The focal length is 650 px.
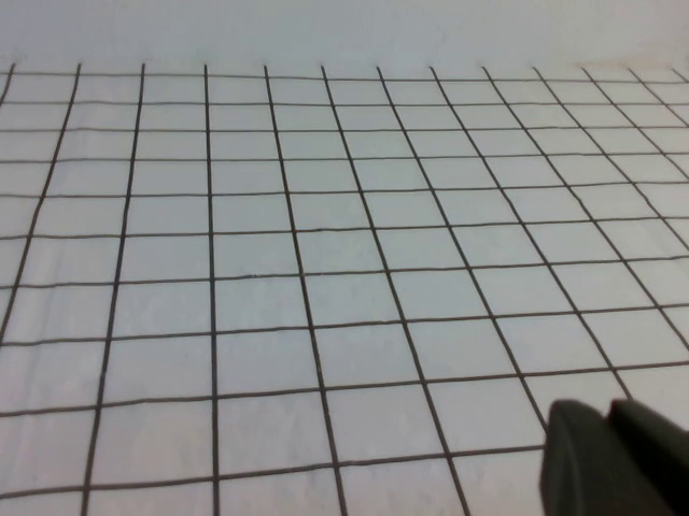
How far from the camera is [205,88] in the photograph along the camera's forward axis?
0.543 meters

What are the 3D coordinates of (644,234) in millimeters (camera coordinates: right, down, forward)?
(219, -22, 466)

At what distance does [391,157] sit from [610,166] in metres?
0.181

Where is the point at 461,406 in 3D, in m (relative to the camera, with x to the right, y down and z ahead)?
(0.065, 0.074, 0.339)

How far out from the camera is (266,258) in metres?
0.403

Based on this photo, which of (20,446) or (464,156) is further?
(464,156)

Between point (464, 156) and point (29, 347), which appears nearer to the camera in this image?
point (29, 347)

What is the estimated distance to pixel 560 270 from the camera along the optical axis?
42.8 centimetres

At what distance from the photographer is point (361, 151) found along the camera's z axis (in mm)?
504

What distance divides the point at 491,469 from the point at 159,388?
167mm

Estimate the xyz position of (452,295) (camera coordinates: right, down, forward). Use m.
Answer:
(0.072, 0.018, 0.399)

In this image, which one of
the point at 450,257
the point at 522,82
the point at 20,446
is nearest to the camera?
the point at 20,446

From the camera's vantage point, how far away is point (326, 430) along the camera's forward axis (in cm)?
31.9

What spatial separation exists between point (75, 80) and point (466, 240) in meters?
0.337

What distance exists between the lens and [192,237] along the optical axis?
0.409m

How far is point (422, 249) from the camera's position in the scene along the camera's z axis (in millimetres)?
427

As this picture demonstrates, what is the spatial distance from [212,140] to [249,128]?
0.034 m

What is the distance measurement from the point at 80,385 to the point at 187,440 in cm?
6.2

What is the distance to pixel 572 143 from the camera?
549 mm

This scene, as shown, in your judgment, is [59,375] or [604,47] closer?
[59,375]

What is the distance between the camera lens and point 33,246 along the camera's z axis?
0.388 meters

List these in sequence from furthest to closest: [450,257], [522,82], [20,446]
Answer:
[522,82]
[450,257]
[20,446]

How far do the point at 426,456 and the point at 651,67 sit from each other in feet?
1.805
